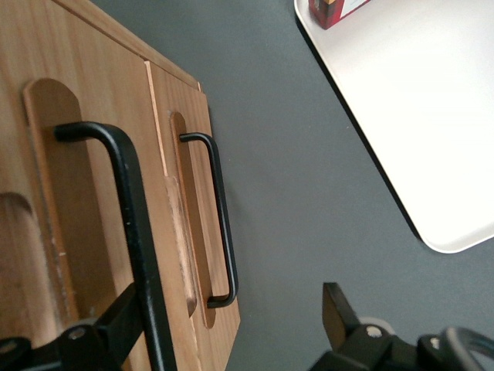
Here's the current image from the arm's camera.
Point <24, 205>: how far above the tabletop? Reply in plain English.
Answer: Point <24, 205> is 29.5 centimetres above the tabletop.
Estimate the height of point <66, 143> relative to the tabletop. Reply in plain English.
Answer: Point <66, 143> is 27.2 centimetres above the tabletop.
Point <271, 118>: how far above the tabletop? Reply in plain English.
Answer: Relative to the tabletop, the height of point <271, 118> is 0.0 centimetres.
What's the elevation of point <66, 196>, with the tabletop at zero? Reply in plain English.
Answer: Measured up from the tabletop, point <66, 196> is at 27.9 centimetres.
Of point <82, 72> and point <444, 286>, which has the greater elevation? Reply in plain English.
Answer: Of point <82, 72> and point <444, 286>, point <82, 72> is higher.
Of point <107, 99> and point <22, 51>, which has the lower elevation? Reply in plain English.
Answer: The one that's lower is point <107, 99>.
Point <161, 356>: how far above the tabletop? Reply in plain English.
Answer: Relative to the tabletop, the height of point <161, 356> is 28.1 centimetres.
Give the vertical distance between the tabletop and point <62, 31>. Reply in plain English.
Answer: Relative to the tabletop, the height of point <62, 31> is 25.4 centimetres.
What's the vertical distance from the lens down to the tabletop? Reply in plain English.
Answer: The lens's height over the tabletop is 39.4 centimetres.
